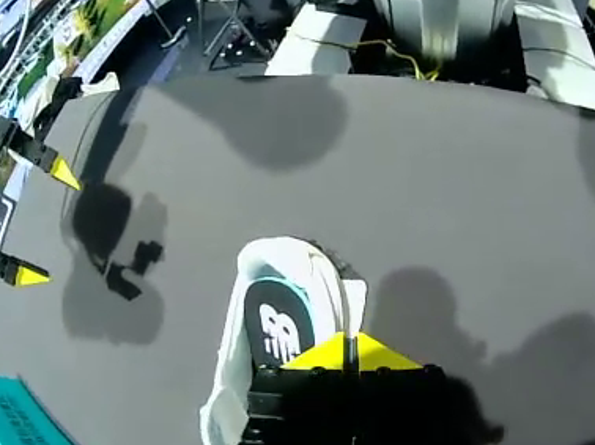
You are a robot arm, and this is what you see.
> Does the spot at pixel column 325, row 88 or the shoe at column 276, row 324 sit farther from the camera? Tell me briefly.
The spot at pixel column 325, row 88, I'd say.
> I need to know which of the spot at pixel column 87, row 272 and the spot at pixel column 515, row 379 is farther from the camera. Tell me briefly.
The spot at pixel column 87, row 272.
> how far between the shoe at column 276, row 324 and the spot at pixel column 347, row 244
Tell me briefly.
Around 4.6 inches.
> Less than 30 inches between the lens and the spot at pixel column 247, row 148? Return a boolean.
True
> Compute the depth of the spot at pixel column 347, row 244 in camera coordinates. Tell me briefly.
Around 12.4 inches.
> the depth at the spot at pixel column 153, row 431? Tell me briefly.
About 12.2 inches from the camera.
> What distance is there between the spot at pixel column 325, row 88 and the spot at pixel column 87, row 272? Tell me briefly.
Estimated: 16.9 inches.
